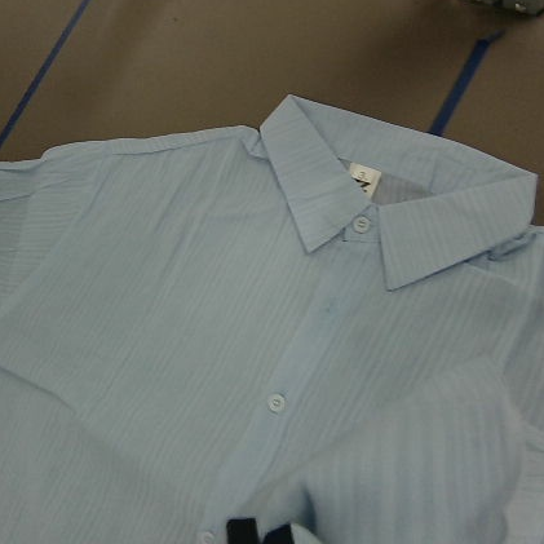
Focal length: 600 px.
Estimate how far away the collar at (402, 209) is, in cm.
44.2
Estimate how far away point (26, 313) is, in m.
0.541
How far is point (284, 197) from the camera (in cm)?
48.8
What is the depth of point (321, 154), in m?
0.482
